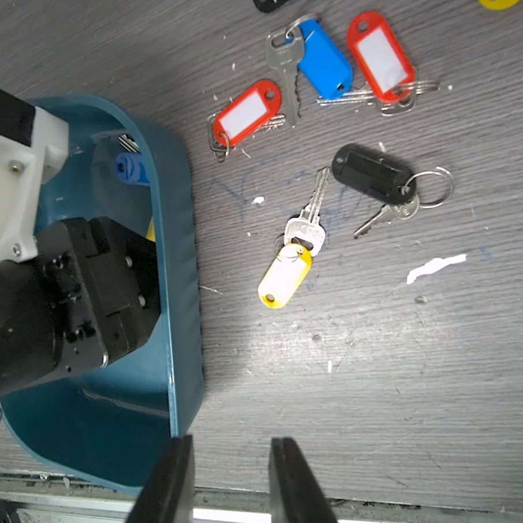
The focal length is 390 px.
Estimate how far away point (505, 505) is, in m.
0.239
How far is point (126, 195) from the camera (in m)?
0.298
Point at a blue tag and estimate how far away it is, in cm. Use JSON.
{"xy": [325, 66], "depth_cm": 22.3}
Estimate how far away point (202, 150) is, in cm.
27.1
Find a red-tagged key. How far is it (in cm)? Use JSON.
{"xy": [387, 68], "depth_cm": 21.3}
